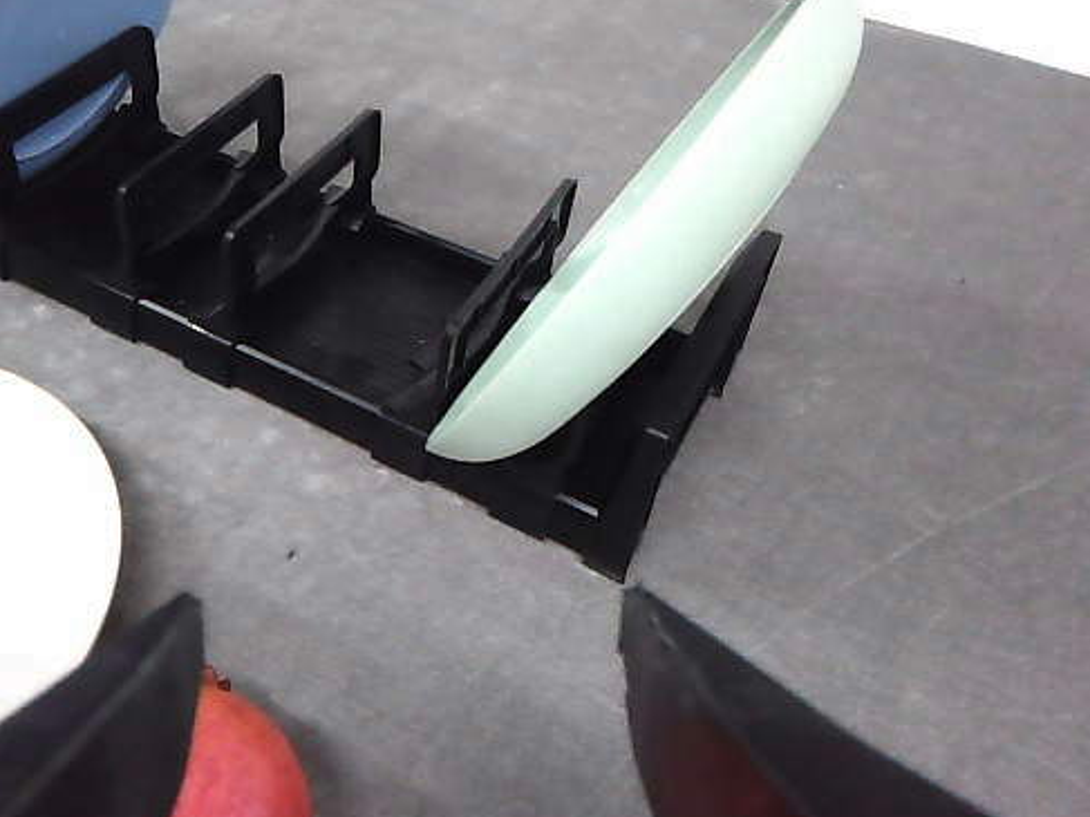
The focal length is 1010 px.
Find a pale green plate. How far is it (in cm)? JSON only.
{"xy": [712, 182], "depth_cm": 24.6}
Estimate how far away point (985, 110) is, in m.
0.582
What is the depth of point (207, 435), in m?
0.401
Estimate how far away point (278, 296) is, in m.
0.443
